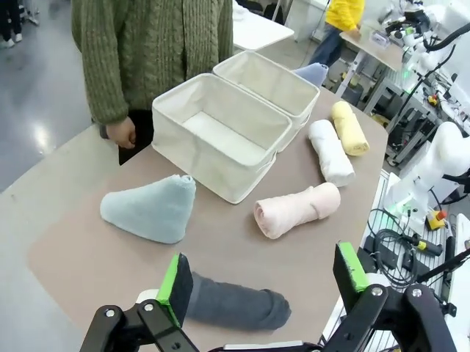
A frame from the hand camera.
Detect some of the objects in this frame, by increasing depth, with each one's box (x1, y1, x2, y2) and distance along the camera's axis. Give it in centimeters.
- dark gray rolled towel: [187, 272, 291, 331], 40.8 cm
- light blue folded towel: [101, 175, 195, 243], 44.0 cm
- pink rolled towel: [254, 183, 341, 239], 54.0 cm
- white rolled towel: [308, 120, 355, 187], 67.6 cm
- white fabric storage basket: [152, 74, 292, 204], 73.9 cm
- yellow rolled towel: [331, 101, 369, 156], 81.2 cm
- white fabric storage basket: [213, 51, 320, 151], 82.9 cm
- light blue folded towel: [293, 62, 328, 87], 82.9 cm

